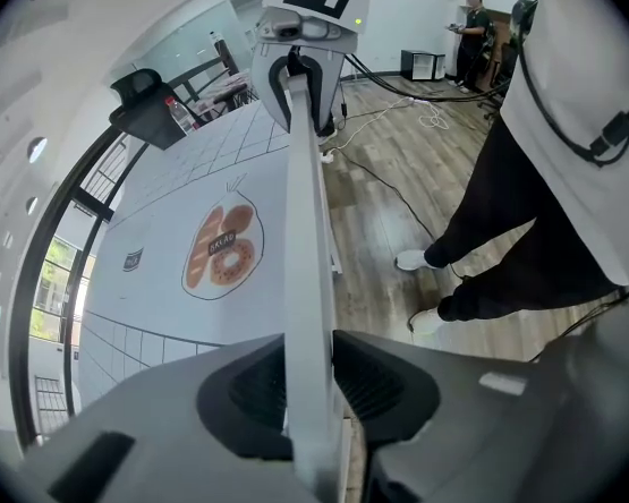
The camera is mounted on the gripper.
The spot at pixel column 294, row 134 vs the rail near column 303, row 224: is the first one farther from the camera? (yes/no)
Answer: Yes
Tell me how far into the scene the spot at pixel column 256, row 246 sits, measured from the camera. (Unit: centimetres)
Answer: 19.9
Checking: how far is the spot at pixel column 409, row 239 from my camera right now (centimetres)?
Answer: 92.6
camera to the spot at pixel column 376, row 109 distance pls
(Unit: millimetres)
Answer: 1576
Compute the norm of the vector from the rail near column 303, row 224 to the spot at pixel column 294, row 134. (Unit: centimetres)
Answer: 10.4
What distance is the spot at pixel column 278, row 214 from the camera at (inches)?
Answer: 8.3
